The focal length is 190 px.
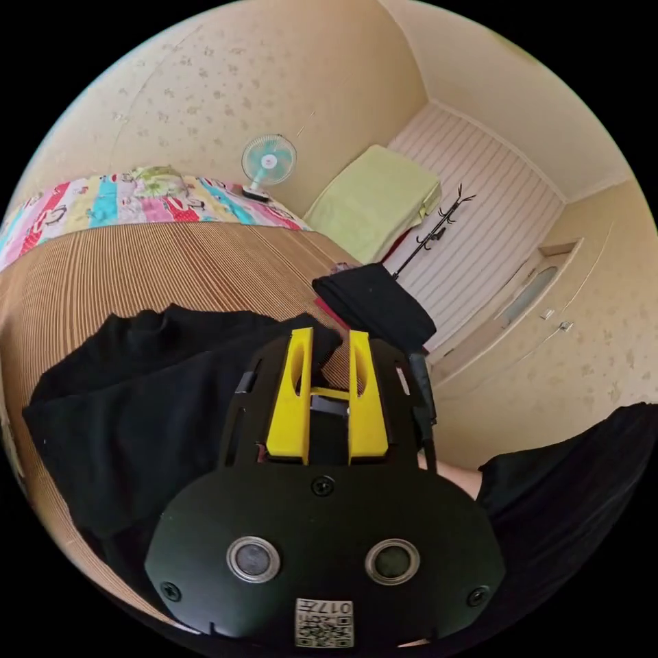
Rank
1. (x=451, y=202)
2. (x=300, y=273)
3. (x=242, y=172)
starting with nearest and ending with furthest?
(x=300, y=273), (x=242, y=172), (x=451, y=202)

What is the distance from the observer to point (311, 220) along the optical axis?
6.887 feet

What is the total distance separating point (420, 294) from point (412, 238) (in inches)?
29.36

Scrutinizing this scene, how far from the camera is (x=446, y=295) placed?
7.495 feet

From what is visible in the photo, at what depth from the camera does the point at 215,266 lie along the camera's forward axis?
48.8cm

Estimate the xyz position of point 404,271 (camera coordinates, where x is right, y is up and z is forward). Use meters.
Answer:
(0.983, 0.841, 2.388)

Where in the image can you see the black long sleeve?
(136, 404)

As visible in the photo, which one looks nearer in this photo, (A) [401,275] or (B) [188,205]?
(B) [188,205]

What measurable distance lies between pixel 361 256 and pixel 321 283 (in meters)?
1.683

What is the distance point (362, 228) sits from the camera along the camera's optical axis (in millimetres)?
1943

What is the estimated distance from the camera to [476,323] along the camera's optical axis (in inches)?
86.10

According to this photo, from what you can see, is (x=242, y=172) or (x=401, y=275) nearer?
(x=242, y=172)

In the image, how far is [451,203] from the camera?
1.781 metres

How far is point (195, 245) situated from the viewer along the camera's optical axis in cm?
48.7

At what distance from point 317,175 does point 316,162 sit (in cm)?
17.3

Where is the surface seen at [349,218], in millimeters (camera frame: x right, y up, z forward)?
(215, 1303, 1944)

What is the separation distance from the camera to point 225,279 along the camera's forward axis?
0.480 m

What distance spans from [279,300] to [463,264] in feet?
8.142
